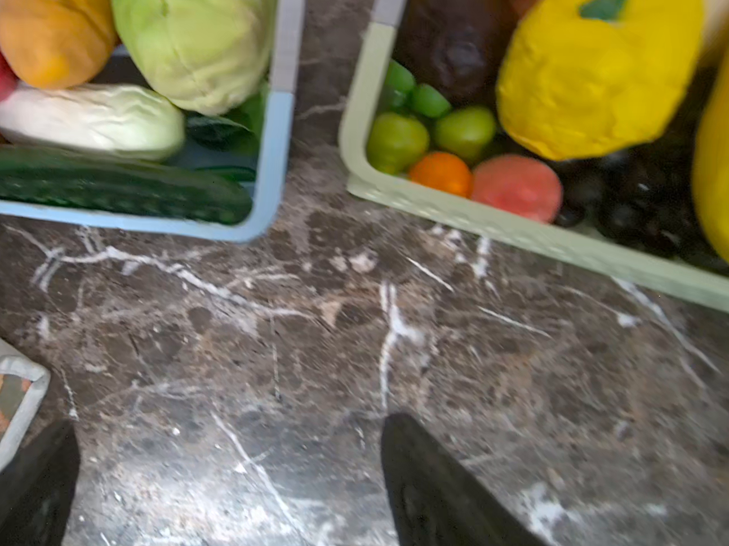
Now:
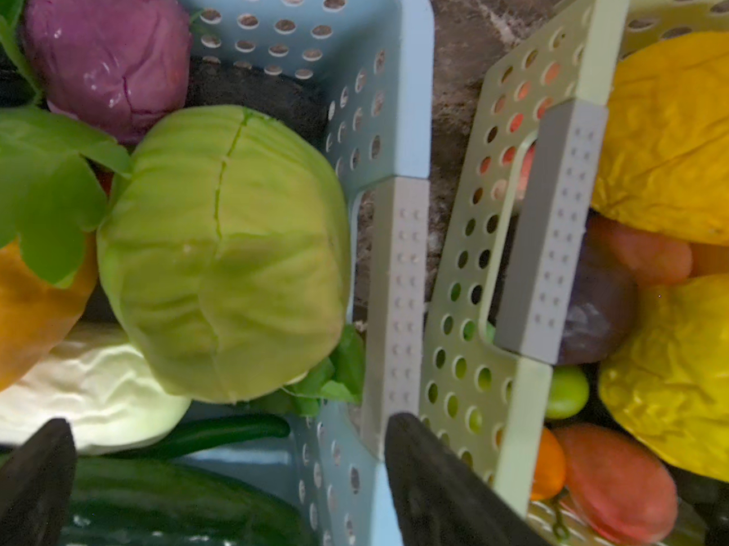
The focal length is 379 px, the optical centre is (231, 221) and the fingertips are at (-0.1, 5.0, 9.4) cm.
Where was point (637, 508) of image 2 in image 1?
[514, 189]
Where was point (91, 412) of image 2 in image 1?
[112, 118]
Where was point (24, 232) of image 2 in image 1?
out of view
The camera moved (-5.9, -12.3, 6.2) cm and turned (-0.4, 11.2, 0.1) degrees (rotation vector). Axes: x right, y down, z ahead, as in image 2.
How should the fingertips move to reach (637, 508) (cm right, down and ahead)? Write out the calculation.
In image 1: (514, 189)
Lens distortion: small
Corrected for the turn = (514, 189) rotated by (0.4, -11.2, -0.1) degrees = (412, 190)
Disparity in y = 190 - 508 = -318 px
Pixels from centre = 190 - 221 = -31 px
Depth = (focal length · move down - pixels from centre · move ahead) / disparity = (379 · (-12.3) - (-31) · 6.2) / (-318) = (-4661.7 - (-192.2)) / (-318) = -4469.5 / (-318) = 14.1 cm
Right of the camera ≈ 15.2 cm
Down from the camera ≈ 10.1 cm
From the fingertips = (right, down, depth) - fingertips = (15.2, 10.1, 14.1) - (-0.1, 5.0, 9.4) = (15.3, 5.1, 4.7) cm
Between the fingers? no
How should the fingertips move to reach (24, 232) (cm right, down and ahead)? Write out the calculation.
In image 1: out of view, so can't triangulate
Depth by eye ≈ 9.3 cm
Right of the camera = (x - centre x) · depth / focal length = (24 - 231) · 9.3 / 379 = -5.1 cm
Down from the camera = (y - centre y) · depth / focal length = (232 - 221) · 9.3 / 379 = 0.3 cm
From the fingertips = (right, down, depth) - fingertips = (-5.1, 0.3, 9.3) - (-0.1, 5.0, 9.4) = (-5.0, -4.7, -0.1) cm
Between the fingers? no
